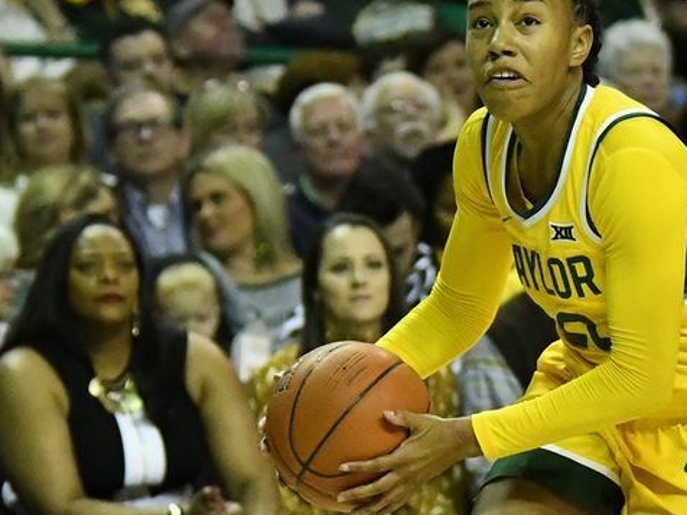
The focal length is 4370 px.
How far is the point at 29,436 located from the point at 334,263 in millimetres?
1318

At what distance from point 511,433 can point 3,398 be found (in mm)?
4028

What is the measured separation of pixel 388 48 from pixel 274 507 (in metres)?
6.31

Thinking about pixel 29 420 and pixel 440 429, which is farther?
pixel 29 420

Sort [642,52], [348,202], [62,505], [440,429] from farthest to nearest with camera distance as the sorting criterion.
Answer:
[642,52], [348,202], [62,505], [440,429]

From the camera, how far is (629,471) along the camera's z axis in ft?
27.7

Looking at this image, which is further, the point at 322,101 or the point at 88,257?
the point at 322,101

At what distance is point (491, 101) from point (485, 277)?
0.81 metres

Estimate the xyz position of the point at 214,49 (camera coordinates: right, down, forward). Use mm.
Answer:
(-538, -867, 18262)

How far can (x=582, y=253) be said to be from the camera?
8.14m

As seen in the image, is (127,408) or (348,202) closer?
(127,408)

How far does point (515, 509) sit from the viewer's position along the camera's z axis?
8307 mm

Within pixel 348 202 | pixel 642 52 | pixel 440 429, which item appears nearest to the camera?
pixel 440 429

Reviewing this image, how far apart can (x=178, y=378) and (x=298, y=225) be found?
11.4ft

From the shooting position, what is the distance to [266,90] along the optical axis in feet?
60.7

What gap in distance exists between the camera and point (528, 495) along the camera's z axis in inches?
330

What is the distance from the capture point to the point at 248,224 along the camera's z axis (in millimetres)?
14882

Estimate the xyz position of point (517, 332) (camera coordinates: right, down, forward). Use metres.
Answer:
(0.52, 0.23, 13.09)

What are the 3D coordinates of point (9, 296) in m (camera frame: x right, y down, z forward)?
(-1.05, 0.12, 13.85)

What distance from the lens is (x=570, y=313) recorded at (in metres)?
8.43

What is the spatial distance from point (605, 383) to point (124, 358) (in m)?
4.48

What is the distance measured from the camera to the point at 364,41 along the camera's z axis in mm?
19358

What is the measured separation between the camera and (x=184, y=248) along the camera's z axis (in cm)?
1528
